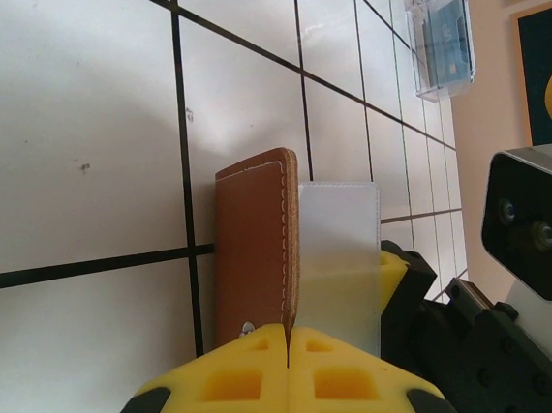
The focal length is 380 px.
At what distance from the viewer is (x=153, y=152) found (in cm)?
14.2

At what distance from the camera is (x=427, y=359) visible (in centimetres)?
17.1

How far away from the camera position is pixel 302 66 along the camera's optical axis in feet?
0.782

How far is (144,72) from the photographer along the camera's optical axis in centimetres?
14.2

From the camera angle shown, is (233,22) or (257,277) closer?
(257,277)

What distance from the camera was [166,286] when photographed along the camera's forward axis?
0.463 ft

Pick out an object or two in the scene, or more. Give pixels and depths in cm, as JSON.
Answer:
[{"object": "cards", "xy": [443, 45], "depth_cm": 45.1}, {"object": "wallet", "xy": [256, 248], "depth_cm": 11.8}]

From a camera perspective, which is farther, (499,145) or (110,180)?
(499,145)

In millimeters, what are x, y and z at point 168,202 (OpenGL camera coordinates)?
(-40, 1, -146)

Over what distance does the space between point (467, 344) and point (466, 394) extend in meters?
0.018

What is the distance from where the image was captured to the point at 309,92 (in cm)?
24.2

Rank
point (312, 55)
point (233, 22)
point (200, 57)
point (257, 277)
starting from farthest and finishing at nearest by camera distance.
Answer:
point (312, 55)
point (233, 22)
point (200, 57)
point (257, 277)

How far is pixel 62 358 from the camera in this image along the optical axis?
11.0cm

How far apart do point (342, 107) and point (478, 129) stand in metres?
0.498

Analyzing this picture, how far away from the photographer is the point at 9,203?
10.3 cm

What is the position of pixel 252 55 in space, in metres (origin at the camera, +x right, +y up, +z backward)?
(-0.012, 0.078, -0.197)

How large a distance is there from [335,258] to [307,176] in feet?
0.299
